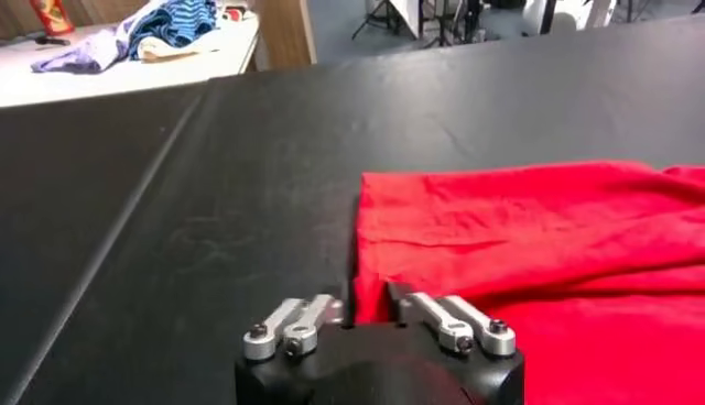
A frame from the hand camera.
The spot at pixel [29, 245] lies at roughly 34.4 centimetres from the camera.
Comparing the spot at pixel [619, 133] and the spot at pixel [574, 100], the more distant object is the spot at pixel [574, 100].
The spot at pixel [186, 28] has a depth from the camera of 76.3 centimetres.
From where the picture was taken, the spot at pixel [513, 295] is about 24.7 centimetres away.
The actual distance between the spot at pixel [574, 100] and the spot at pixel [29, 245] is close to 61.7 centimetres.
The spot at pixel [58, 274] lies at roughly 31.1 centimetres from the camera.
